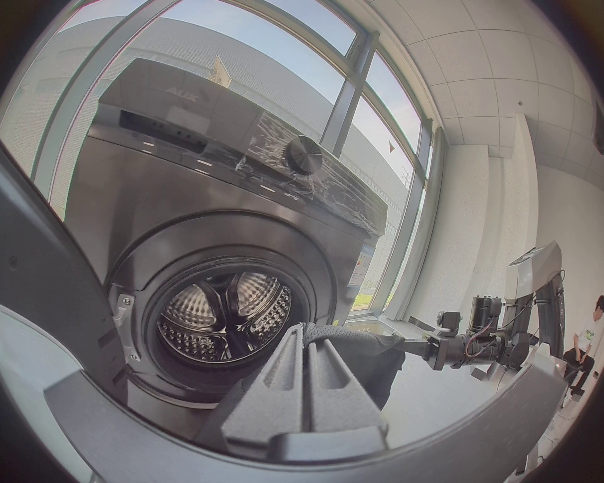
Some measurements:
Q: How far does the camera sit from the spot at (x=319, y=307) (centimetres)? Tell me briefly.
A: Looks like 36.7 centimetres.
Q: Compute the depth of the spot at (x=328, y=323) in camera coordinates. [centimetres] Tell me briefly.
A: The camera is 39.7 centimetres from the spot at (x=328, y=323).
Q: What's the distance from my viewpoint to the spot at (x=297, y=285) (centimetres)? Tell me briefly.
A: Depth: 30.7 centimetres.
